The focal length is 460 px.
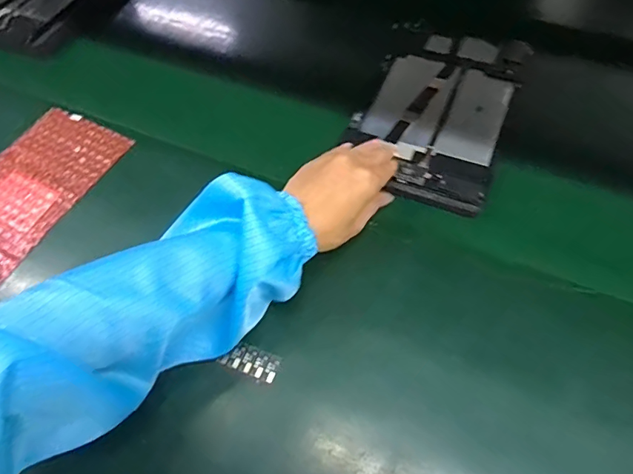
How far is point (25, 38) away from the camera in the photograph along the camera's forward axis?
22.97 inches

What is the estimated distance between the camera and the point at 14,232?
44.5 centimetres

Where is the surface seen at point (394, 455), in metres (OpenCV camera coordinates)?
(0.056, 0.155, 0.335)

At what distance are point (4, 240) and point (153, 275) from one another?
238mm

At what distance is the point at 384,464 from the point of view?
333mm

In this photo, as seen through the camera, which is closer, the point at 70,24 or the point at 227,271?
the point at 227,271

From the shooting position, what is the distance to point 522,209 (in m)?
0.41

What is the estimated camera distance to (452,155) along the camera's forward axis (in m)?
0.45

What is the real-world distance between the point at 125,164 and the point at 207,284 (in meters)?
0.23

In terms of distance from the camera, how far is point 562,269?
0.38 meters

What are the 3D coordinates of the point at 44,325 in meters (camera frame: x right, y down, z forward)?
(-0.153, 0.050, 0.263)

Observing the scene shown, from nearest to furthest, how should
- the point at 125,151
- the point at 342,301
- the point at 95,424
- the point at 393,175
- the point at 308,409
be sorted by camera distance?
the point at 95,424, the point at 308,409, the point at 342,301, the point at 393,175, the point at 125,151

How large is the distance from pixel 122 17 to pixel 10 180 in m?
0.32

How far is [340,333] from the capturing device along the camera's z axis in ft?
1.25

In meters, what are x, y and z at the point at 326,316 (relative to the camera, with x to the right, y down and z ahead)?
(0.008, 0.066, 0.387)

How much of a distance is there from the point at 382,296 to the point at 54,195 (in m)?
0.34

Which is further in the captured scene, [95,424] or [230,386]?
[230,386]

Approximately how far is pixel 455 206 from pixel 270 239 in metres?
0.19

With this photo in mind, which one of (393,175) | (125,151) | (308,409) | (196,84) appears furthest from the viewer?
(196,84)

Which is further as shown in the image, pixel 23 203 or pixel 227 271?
pixel 23 203

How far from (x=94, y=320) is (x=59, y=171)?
0.27 metres

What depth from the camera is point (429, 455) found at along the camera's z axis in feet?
1.09

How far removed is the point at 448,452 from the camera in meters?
0.33
